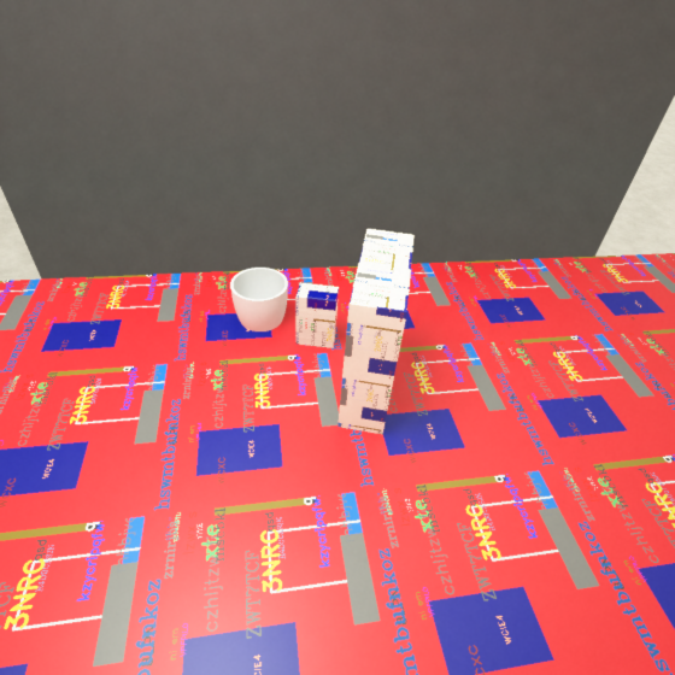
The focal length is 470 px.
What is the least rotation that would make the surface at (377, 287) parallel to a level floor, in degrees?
~0 deg
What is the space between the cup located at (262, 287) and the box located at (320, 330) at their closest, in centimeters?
~2 centimetres
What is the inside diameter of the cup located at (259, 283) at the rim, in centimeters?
~5 centimetres
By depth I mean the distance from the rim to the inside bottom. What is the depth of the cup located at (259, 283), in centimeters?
~4 centimetres
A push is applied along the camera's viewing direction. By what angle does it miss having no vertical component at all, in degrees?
~42 deg
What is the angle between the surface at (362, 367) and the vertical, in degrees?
~0 deg
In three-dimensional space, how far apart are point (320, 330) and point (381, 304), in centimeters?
~16 centimetres
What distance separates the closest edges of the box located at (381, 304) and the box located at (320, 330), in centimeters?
~2 centimetres
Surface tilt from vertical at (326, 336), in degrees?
~0 deg
